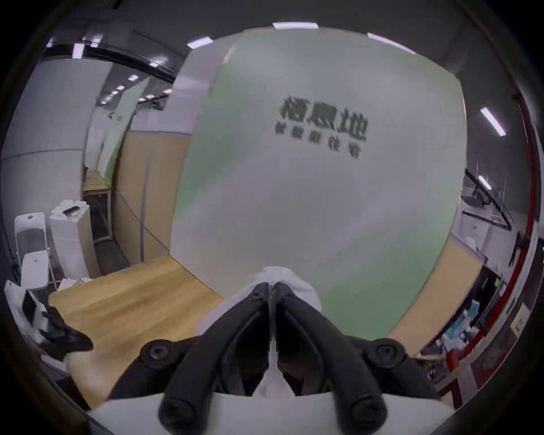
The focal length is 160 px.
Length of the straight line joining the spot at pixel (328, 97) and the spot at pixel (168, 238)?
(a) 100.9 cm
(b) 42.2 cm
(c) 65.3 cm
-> (a) 100.9 cm
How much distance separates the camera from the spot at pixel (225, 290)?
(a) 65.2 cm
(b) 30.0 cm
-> (a) 65.2 cm
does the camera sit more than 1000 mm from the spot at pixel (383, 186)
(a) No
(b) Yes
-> (a) No
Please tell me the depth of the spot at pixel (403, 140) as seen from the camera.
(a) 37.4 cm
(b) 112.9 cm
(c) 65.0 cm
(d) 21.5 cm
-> (a) 37.4 cm
